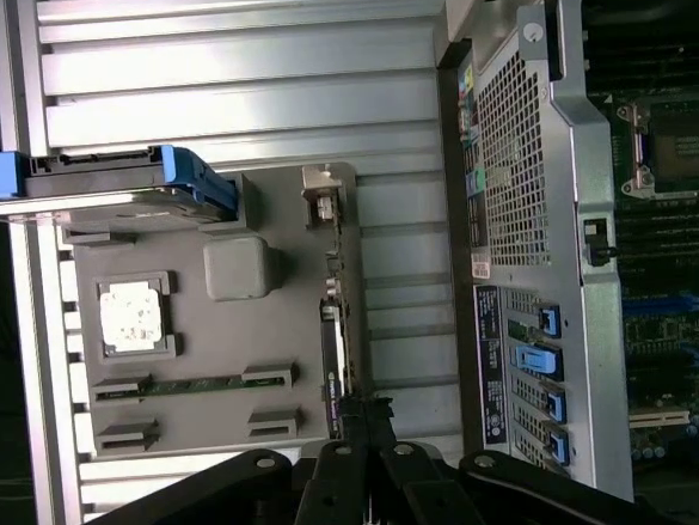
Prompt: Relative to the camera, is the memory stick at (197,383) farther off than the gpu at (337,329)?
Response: yes

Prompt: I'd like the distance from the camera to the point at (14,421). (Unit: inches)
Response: About 49.1 in.

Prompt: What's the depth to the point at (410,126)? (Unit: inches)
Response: The camera is 14.4 in from the point at (410,126).

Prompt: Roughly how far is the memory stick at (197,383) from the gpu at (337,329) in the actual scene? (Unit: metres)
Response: Best guess: 0.130 m.

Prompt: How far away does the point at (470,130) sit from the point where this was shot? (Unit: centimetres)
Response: I'd say 33.3 cm.

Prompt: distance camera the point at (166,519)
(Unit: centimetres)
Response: Close to 7.9 cm.

